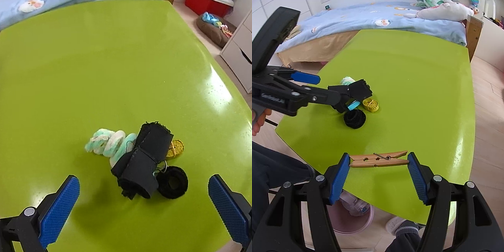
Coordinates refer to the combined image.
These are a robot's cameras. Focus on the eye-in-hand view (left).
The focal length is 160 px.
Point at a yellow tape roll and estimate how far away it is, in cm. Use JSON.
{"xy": [176, 149], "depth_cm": 18.2}
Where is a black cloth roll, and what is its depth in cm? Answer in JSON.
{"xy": [145, 160], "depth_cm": 13.5}
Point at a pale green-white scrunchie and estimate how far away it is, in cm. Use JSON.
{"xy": [108, 143], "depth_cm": 15.0}
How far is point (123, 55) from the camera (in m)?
0.241
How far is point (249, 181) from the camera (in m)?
0.199
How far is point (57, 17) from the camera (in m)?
0.262
